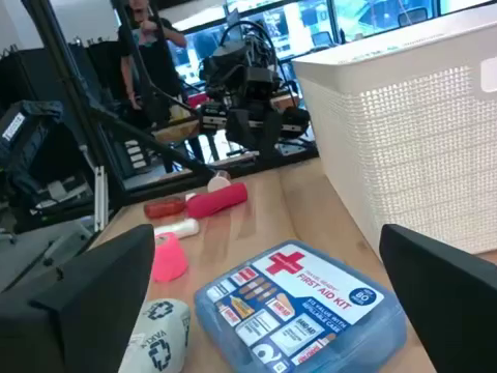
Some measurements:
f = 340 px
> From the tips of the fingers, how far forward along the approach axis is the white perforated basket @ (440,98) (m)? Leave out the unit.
0.182
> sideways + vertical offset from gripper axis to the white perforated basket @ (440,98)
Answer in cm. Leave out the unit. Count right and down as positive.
(14.6, -2.7)
